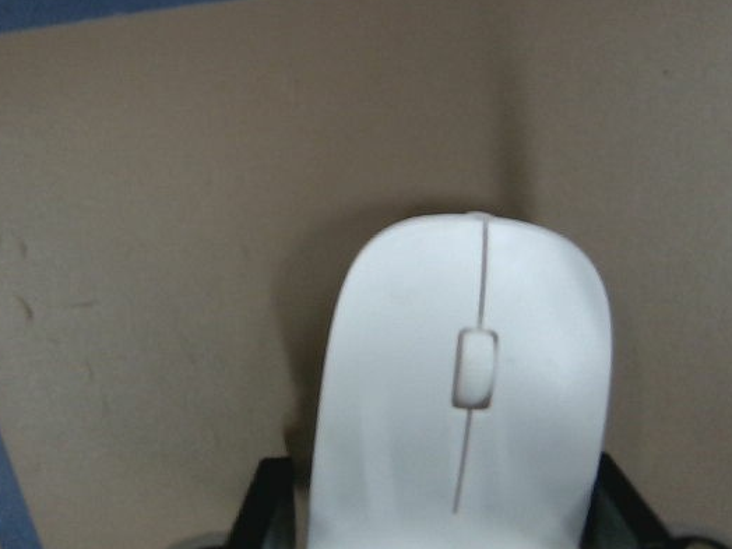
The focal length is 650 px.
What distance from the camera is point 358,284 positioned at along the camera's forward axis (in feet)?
0.416

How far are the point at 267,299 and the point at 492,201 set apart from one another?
0.053 metres

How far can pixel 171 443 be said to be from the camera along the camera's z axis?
0.155 metres

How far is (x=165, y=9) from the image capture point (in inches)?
4.78

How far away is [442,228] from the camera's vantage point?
0.125m

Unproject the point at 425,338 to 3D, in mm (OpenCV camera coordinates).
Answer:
(12, 13, 128)

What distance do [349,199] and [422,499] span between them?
0.206ft

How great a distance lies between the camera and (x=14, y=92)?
0.127 meters

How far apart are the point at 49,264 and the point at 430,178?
8.2 centimetres

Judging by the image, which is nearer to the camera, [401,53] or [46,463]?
[401,53]

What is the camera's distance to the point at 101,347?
14.6 centimetres

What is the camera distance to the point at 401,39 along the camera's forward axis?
12.4 centimetres

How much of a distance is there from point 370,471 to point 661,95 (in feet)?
0.314

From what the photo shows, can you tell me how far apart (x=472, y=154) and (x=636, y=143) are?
0.111 ft

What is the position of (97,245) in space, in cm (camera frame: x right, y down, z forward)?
(-5.6, -0.6, 13.7)

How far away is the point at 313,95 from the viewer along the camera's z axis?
127 millimetres

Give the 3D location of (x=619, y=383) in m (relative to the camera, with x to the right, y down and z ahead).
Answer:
(0.059, 0.025, 0.151)

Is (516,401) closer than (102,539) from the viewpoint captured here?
Yes

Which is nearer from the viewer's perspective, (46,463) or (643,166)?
(643,166)

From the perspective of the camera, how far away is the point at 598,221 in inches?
5.40
